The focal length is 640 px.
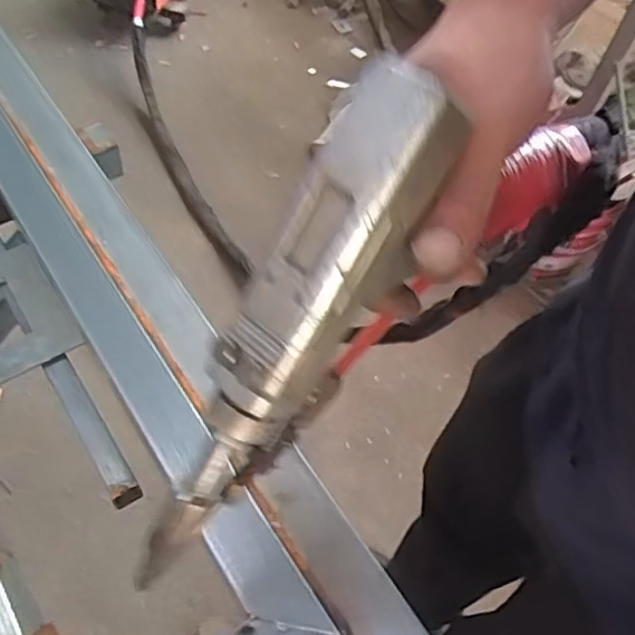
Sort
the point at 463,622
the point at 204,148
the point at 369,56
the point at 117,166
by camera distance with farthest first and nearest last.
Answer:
the point at 369,56 > the point at 204,148 > the point at 463,622 > the point at 117,166

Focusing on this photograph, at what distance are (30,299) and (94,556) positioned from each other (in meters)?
0.885

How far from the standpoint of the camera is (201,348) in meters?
0.472

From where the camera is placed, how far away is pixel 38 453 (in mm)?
1258

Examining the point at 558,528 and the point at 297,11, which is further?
the point at 297,11

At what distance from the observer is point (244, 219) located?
1.730m

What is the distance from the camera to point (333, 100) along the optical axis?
6.614ft

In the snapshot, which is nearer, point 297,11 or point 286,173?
point 286,173

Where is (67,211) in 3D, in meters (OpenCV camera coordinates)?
(-0.213, -0.090, 0.542)

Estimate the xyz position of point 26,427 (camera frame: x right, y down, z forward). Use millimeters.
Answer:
(-573, 217, 1251)

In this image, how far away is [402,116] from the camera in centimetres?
21.6

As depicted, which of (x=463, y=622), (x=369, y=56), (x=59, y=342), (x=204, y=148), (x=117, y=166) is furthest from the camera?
(x=369, y=56)

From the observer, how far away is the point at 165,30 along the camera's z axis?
2.067 metres

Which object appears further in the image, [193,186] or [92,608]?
[193,186]

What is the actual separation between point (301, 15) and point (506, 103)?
230.7 cm

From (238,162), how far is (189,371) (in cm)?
144.0

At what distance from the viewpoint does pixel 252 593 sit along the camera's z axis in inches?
15.31

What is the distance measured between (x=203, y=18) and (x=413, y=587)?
1901 mm

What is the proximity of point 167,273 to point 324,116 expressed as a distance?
1597 mm

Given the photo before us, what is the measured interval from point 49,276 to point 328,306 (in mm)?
369

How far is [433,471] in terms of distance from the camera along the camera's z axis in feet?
2.957

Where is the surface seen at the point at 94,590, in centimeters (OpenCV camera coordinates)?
(-41.8, 51.1, 119.3)

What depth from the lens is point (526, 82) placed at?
0.806 ft
